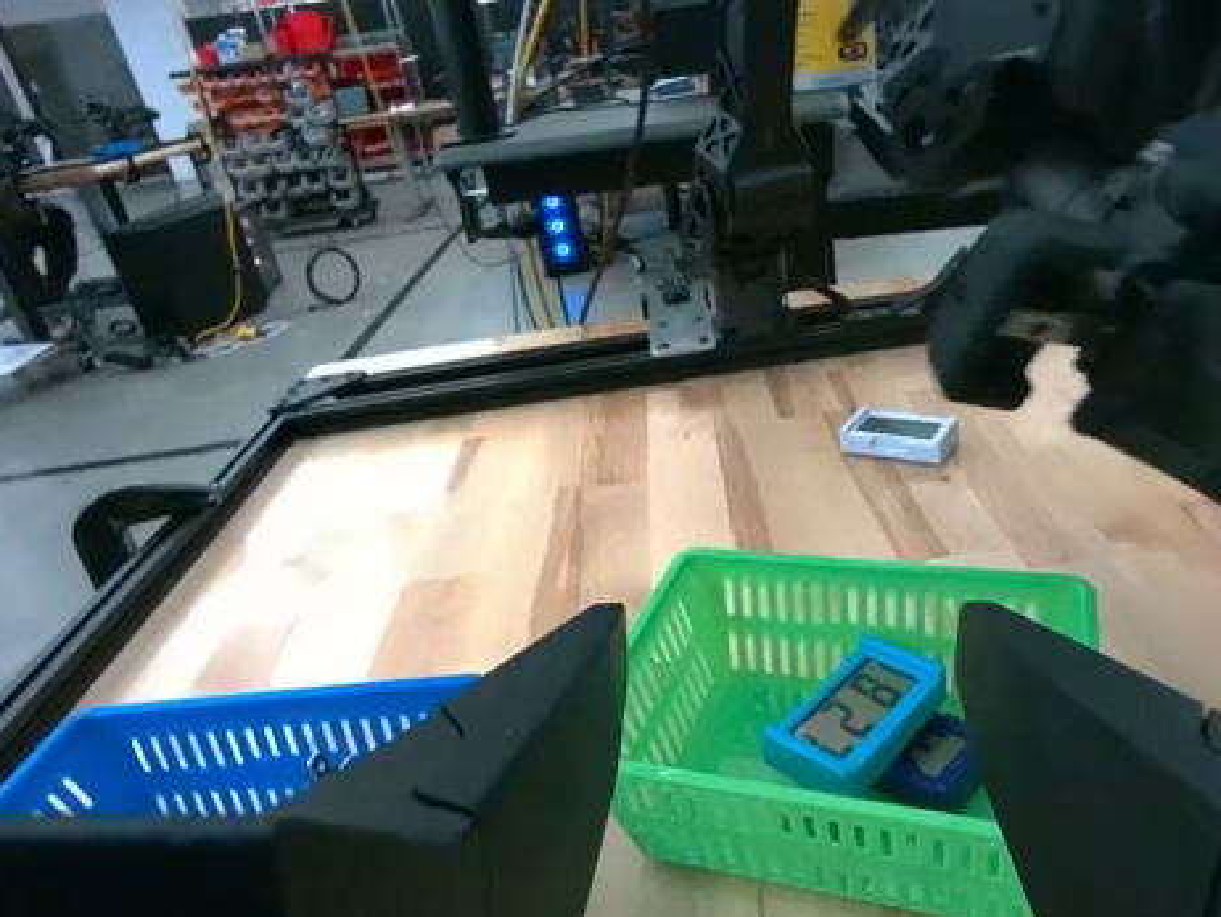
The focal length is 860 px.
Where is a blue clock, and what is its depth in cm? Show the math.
Pixel: (847, 735)
Endpoints: (825, 684), (898, 756)
Span in the image = √((898 − 825)² + (756 − 684)²) = 103 px
Real span ≈ 3.5 cm
Depth = focal length × real span / span in the image = 860 × 3.5 / 103 = 29.2 cm
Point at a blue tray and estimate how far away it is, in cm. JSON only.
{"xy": [188, 757], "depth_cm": 29.4}
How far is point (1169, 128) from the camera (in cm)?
29.1
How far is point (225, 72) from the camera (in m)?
4.205
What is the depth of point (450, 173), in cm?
96.9
